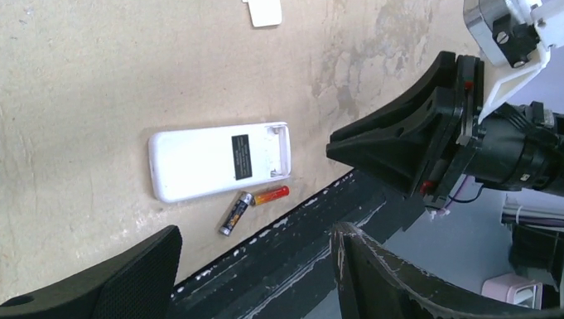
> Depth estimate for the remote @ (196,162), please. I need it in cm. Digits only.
27.4
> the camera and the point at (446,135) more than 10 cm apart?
yes
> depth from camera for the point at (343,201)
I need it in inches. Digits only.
16.4
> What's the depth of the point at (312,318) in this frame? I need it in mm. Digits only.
384
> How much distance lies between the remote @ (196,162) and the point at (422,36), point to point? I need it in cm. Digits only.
40.7
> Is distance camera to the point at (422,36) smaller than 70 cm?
yes
